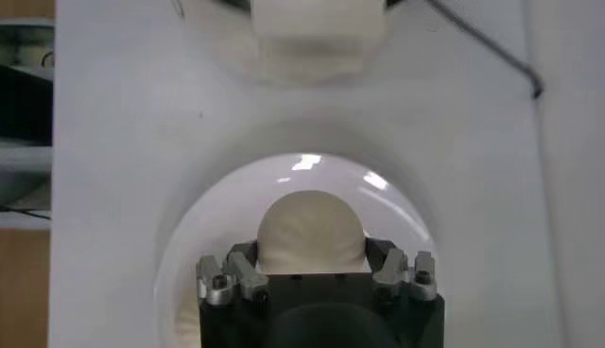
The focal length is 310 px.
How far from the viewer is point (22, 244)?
0.989 meters

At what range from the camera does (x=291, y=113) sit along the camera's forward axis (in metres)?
0.378

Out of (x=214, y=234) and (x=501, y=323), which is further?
(x=501, y=323)

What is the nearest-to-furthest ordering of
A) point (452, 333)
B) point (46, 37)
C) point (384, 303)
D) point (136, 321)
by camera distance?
point (384, 303)
point (136, 321)
point (452, 333)
point (46, 37)

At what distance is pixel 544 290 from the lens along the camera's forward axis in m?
0.391

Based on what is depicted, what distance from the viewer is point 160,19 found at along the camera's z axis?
0.370m

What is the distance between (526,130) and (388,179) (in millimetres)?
204

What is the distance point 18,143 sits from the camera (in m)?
0.762

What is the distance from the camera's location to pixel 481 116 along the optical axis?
15.98 inches

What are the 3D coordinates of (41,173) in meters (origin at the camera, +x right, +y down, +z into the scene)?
(-0.758, -0.017, 0.886)

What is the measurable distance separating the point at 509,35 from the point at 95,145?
545 mm

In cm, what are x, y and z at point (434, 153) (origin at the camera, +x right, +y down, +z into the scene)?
(16.5, -3.3, 39.4)

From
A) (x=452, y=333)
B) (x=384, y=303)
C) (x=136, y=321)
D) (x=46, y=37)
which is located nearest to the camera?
(x=384, y=303)

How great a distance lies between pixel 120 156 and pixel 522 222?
498mm

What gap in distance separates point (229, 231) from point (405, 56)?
310 millimetres

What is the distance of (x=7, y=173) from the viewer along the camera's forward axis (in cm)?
83.7

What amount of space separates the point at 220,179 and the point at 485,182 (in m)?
0.331

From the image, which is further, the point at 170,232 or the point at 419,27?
the point at 419,27

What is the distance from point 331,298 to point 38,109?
91.8 cm

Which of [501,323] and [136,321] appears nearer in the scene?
[136,321]

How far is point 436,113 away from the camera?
0.399 metres

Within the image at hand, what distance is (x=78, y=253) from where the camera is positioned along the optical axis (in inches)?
13.15

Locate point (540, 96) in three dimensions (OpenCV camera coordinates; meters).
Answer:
(0.318, -0.111, 0.415)
